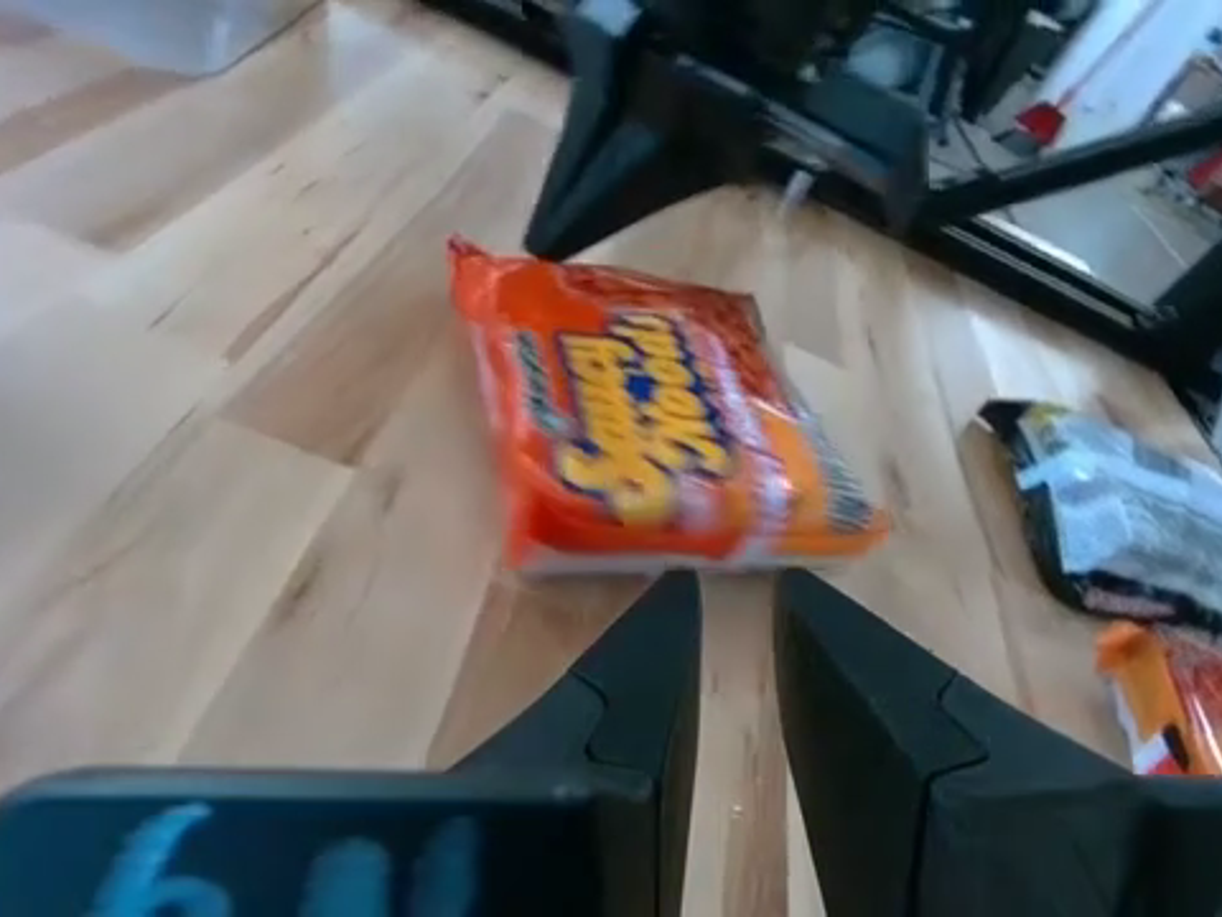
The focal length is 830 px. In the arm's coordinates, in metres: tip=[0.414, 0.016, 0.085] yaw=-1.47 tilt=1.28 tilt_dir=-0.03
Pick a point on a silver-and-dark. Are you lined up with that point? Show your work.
Silver-and-dark: pixel (1162, 520)
Spot straight below the gripper: (536, 903)
Gap right in the image ≈ 0.232 m
Gap up in the image ≈ 0.176 m
Image right, in the arm's axes = (cos(yaw), sin(yaw)) = (cos(-1.47), sin(-1.47)) = (0.101, -0.995)
Image up, in the arm's axes = (-sin(yaw), cos(yaw)) = (0.995, 0.101)
Move = gap right × image right + gap up × image up = 0.232 × (0.101, -0.995) + 0.176 × (0.995, 0.101) = (0.199, -0.213) m
New position = tip + move = (0.414, 0.016) + (0.199, -0.213) = (0.613, -0.197) m
Length of the move = √(0.199² + (-0.213)²) = 0.291 m
Lined up (within 0.02 m)? 0.291 ≥ 0.02, so no
